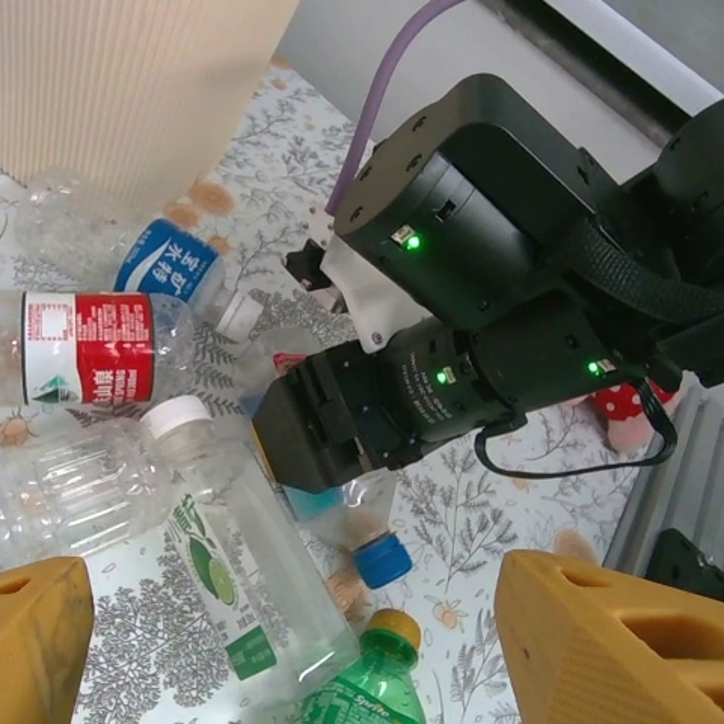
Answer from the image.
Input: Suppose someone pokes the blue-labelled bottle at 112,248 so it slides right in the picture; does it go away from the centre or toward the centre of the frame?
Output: toward the centre
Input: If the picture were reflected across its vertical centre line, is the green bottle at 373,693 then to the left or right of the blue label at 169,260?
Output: left
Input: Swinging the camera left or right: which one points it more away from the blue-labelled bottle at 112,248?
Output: right
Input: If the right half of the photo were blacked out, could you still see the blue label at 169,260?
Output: yes
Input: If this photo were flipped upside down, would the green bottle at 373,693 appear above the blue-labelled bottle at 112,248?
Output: yes
